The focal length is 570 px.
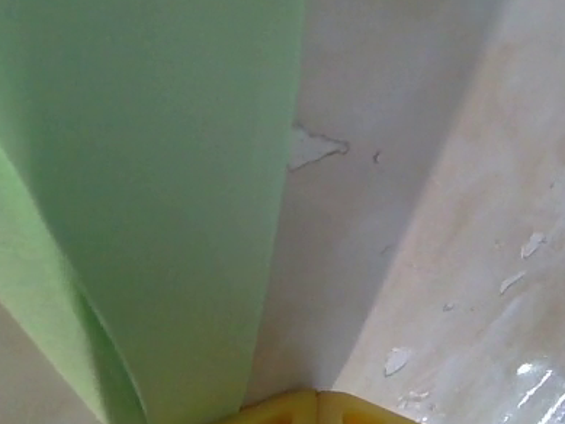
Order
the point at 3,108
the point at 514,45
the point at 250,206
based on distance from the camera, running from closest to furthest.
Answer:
the point at 3,108, the point at 250,206, the point at 514,45

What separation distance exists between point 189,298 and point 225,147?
1.8cm

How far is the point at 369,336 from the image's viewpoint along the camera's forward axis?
9.8 cm

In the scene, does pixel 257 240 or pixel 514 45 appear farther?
pixel 514 45

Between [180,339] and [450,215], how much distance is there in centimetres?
5.4

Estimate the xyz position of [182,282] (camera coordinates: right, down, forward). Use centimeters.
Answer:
(-1.1, 0.8, 6.6)

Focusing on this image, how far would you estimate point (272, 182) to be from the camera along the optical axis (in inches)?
2.72

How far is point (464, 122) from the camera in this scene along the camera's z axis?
0.092 meters

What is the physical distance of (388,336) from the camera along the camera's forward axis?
102 mm

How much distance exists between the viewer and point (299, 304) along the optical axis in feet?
0.269

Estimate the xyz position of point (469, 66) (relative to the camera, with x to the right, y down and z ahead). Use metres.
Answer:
(0.029, -0.023, 0.087)

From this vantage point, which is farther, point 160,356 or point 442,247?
point 442,247

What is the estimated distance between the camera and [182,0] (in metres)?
0.053

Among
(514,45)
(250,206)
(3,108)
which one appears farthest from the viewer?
(514,45)

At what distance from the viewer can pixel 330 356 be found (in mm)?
93

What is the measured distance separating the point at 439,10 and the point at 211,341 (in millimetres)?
54

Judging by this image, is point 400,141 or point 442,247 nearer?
point 400,141

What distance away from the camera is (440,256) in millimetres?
103

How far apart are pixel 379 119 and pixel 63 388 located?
0.051 metres

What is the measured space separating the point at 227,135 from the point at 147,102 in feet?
0.033

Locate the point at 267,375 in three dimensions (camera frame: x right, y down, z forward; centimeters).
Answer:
(-0.2, 2.4, 8.4)

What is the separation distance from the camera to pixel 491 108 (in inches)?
3.76

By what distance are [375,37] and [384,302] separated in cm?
4.6
